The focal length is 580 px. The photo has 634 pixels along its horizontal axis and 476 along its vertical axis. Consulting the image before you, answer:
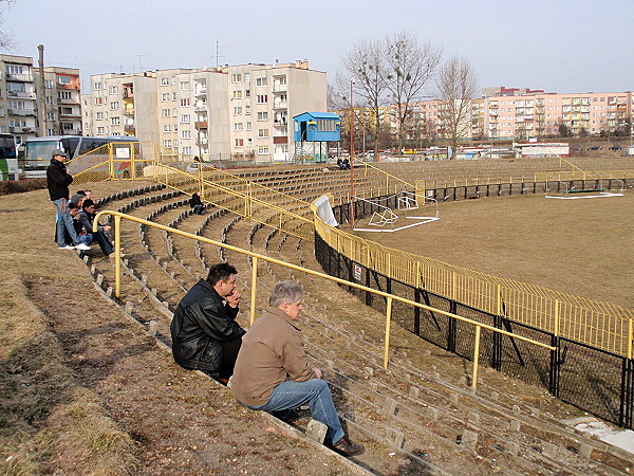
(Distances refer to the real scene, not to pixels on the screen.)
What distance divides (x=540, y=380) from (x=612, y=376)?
39.3 inches

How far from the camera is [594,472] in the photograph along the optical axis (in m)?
5.28

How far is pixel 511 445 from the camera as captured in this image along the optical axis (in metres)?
5.28

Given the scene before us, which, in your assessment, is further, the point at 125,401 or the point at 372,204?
the point at 372,204

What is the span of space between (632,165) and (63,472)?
60.0 metres

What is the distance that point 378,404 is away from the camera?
18.7 feet

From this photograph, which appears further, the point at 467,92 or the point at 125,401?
the point at 467,92

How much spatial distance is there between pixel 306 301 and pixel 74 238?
468cm

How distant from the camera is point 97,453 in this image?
12.4 feet

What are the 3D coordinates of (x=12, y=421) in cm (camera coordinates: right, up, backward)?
(-220, -132, -416)

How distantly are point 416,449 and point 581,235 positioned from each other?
22.1 meters

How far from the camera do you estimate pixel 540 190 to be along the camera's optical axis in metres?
45.5

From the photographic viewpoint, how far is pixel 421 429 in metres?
5.06

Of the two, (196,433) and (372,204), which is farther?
(372,204)

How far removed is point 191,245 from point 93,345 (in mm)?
9086

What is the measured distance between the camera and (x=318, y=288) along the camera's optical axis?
1432 cm

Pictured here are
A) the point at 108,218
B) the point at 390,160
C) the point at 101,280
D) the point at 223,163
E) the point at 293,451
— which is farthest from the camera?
the point at 390,160

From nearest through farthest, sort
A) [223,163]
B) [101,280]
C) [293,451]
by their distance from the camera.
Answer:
[293,451]
[101,280]
[223,163]

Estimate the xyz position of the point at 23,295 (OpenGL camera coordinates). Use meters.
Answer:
(-3.77, -0.74, -7.42)

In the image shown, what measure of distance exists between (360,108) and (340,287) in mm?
63500

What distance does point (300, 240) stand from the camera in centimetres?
2256

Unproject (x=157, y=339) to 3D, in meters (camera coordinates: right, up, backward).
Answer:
(-1.71, -1.08, -6.19)

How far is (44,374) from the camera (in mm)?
5051
